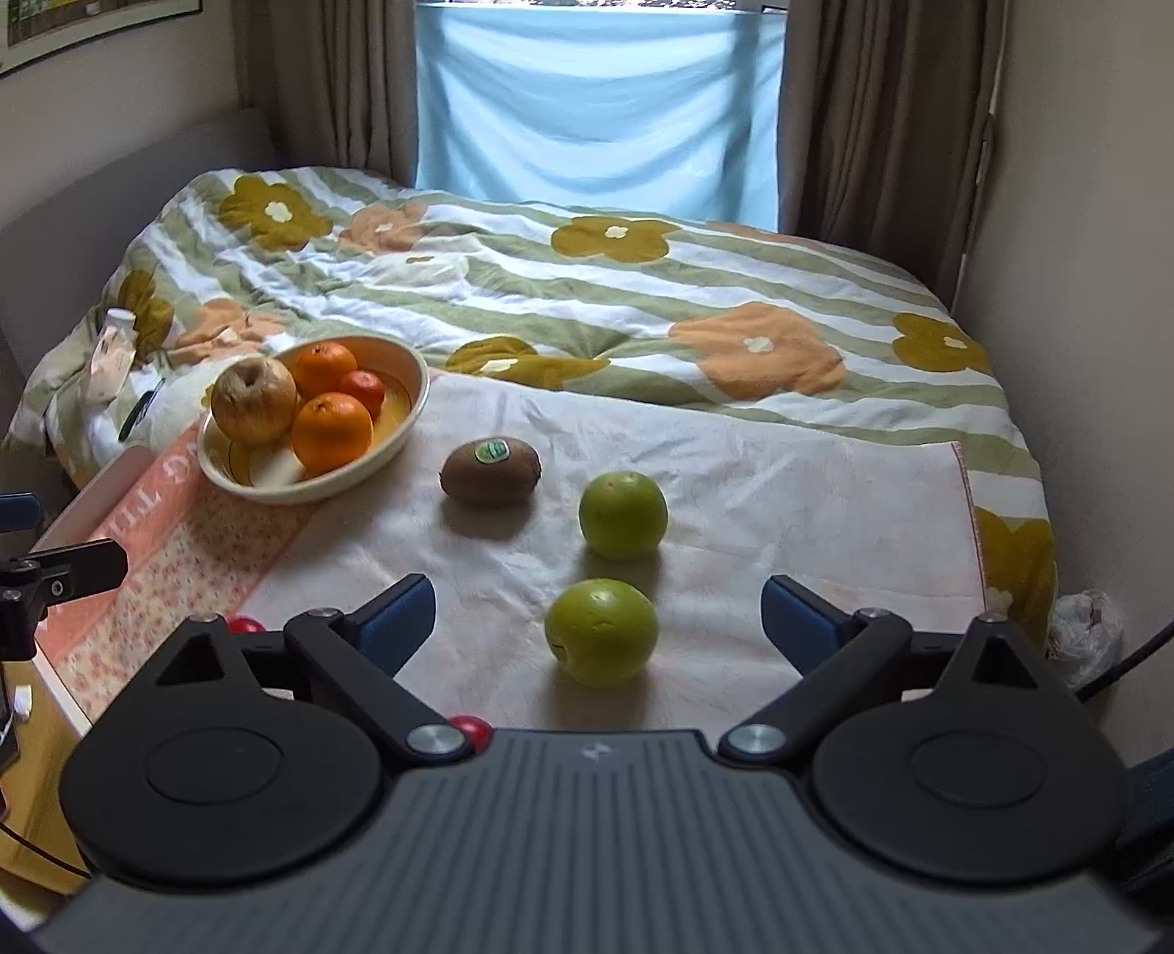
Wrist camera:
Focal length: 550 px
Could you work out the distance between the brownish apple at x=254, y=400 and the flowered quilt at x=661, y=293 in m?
The actual distance between the brownish apple and the flowered quilt is close to 0.759m.

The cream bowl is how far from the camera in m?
The camera is separated from the cream bowl by 0.423m.

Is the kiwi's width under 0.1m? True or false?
true

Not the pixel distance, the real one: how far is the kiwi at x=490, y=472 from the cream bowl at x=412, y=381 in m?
The distance of the kiwi from the cream bowl is about 0.138m.

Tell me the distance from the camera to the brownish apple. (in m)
The range from the camera to the brownish apple is 0.348m.

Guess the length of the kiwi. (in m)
Taking its longest dimension, the kiwi measures about 0.067m.

